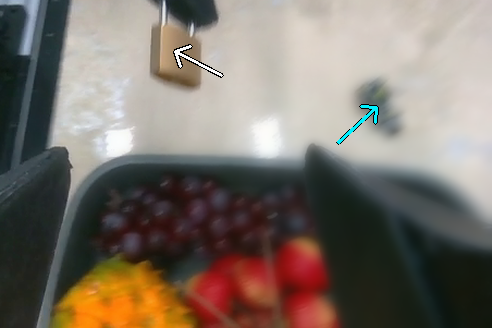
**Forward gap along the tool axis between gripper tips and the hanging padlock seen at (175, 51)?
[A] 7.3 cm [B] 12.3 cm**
A

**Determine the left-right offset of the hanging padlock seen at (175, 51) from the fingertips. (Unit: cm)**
0.5 cm left

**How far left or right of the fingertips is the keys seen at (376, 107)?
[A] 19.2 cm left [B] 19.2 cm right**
B

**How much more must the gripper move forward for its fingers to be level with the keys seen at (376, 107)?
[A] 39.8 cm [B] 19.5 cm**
B

